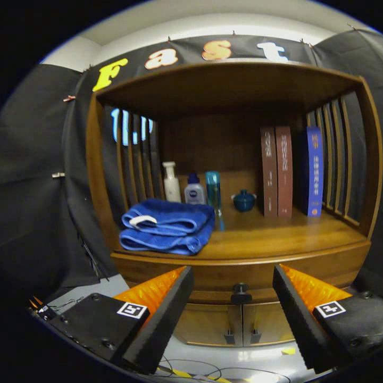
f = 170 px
| the folded blue towel @ [166, 226] camera range | 336 mm |
| the cabinet @ [235, 249] camera range | 292 mm |
| the point at [137, 294] camera range | 91 mm |
| the point at [222, 100] camera range | 411 mm |
| the point at [170, 180] camera range | 518 mm |
| the point at [250, 158] camera range | 577 mm |
| 3D distance between the folded blue towel @ [166, 226] and the point at [170, 180] | 216 mm |
